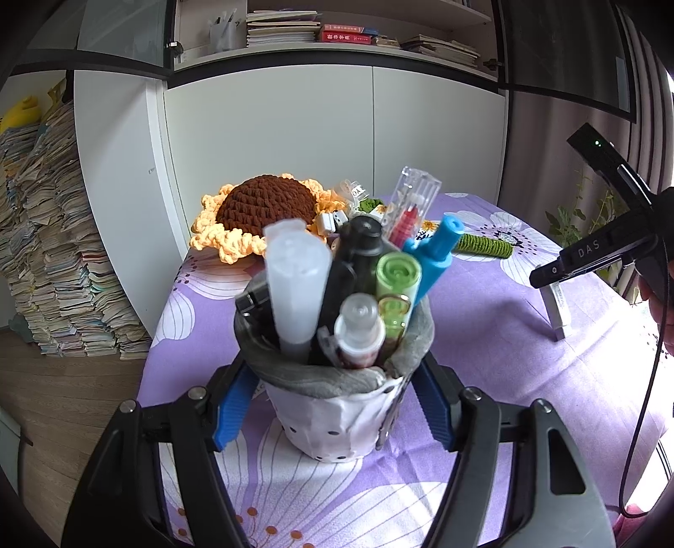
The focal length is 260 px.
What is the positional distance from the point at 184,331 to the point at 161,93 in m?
0.584

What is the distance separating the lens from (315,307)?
6.6 centimetres

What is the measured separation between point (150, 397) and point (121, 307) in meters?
0.788

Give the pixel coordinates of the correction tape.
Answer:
[558, 310]

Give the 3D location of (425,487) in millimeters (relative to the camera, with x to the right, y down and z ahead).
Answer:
(49, 119, 102)

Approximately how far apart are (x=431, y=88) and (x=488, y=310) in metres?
0.670

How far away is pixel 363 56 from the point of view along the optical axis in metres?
0.489

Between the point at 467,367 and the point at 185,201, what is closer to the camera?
the point at 467,367

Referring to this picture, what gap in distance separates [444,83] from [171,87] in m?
0.740

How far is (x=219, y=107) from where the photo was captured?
0.464 meters

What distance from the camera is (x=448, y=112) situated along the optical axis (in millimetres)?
611

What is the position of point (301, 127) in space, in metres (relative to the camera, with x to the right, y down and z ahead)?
(-0.090, -0.360, 0.552)

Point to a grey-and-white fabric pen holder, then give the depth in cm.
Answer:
(333,405), 7.5 cm

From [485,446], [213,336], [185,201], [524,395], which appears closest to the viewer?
[485,446]

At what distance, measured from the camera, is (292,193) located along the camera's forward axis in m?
0.298

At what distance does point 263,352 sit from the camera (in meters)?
0.078

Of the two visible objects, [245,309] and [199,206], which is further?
[199,206]

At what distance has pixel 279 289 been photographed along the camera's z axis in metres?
0.060

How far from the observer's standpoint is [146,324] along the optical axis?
64.6 cm
